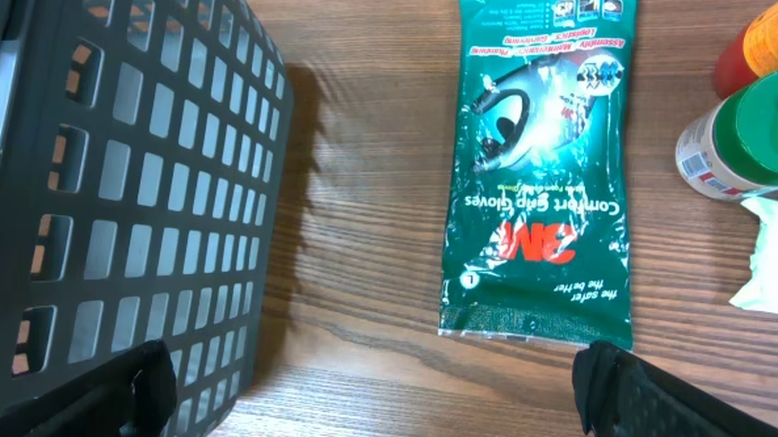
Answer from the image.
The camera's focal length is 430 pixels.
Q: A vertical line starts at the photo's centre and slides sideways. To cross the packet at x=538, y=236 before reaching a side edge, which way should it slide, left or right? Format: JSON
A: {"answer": "right"}
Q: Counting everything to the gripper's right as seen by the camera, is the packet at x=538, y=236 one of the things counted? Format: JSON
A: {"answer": "yes"}
